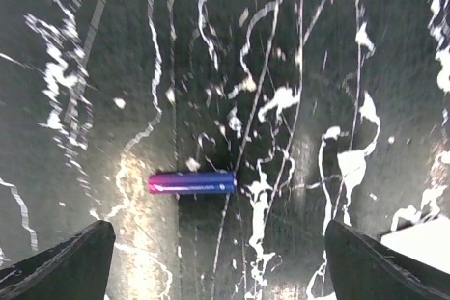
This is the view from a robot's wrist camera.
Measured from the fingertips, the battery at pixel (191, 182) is 2 in away.
